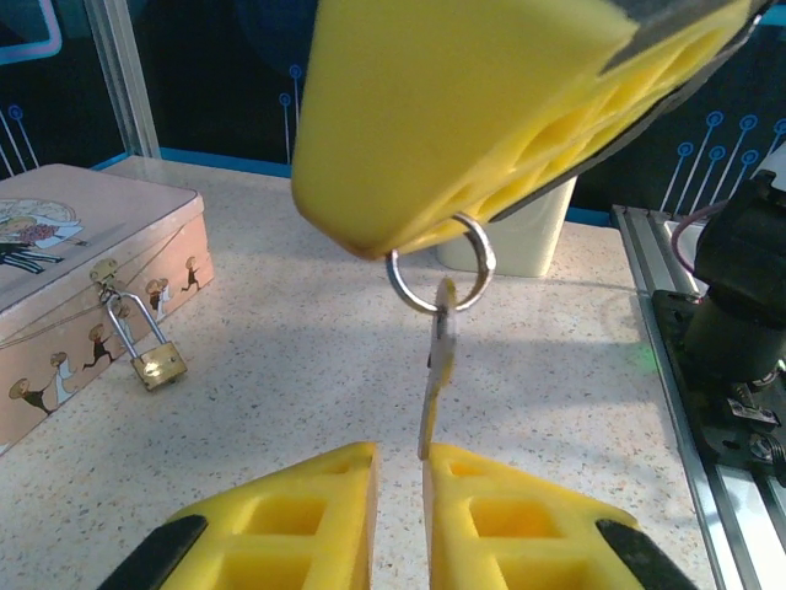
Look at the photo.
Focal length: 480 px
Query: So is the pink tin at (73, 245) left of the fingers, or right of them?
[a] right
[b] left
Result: b
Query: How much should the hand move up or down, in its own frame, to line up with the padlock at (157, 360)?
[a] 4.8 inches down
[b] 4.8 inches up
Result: a
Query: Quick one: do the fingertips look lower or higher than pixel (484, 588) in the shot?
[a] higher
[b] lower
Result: a
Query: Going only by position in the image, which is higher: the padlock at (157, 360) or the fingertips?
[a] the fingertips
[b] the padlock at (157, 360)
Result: b
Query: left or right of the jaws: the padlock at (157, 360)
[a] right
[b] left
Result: b
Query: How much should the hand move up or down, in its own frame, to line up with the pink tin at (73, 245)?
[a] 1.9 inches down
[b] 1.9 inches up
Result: a
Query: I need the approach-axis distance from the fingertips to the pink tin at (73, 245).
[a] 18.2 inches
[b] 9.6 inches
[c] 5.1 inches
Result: b
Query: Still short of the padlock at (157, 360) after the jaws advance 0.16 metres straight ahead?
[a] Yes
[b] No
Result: a
